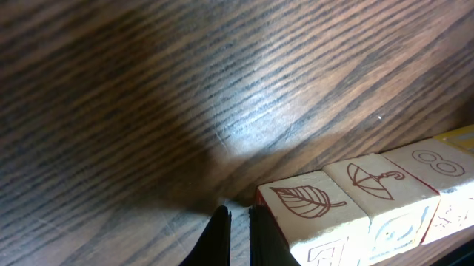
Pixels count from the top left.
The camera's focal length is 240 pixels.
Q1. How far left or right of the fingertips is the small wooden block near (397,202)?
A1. Maybe 5.9 cm right.

